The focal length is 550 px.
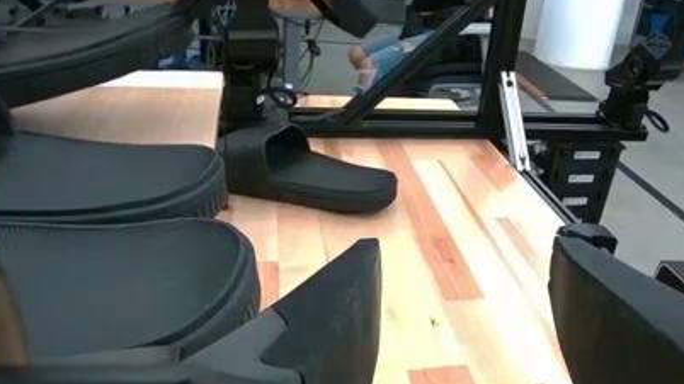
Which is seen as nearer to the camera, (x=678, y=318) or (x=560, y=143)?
(x=678, y=318)

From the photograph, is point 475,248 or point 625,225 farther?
point 625,225

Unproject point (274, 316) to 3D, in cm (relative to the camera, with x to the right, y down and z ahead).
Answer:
(-0.8, 1.6, 7.5)

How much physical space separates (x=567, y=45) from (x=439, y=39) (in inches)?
179.81

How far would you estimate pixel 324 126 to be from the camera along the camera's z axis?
0.796 m

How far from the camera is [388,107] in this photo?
863mm

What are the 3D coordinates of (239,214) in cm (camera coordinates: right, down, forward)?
(-10.4, 2.3, 59.7)

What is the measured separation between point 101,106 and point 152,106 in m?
0.035

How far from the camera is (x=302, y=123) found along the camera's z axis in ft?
2.599

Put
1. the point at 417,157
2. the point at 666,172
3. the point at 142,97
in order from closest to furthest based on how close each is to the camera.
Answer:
the point at 142,97 < the point at 417,157 < the point at 666,172

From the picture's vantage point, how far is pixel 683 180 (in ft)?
9.615

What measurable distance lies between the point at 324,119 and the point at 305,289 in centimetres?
72.5

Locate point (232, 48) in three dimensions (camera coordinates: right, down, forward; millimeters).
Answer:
(-132, -178, 697)

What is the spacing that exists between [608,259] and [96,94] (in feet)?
1.493

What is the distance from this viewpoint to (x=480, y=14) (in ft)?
2.450

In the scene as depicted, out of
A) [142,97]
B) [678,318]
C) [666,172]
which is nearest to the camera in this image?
[678,318]

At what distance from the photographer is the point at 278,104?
80.3 centimetres

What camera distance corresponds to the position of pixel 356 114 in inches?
31.68

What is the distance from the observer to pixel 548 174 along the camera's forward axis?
875 mm

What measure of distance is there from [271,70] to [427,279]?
1.239ft

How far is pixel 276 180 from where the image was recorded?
2.000 ft

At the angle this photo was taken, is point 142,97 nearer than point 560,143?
Yes

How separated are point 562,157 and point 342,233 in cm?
46.9
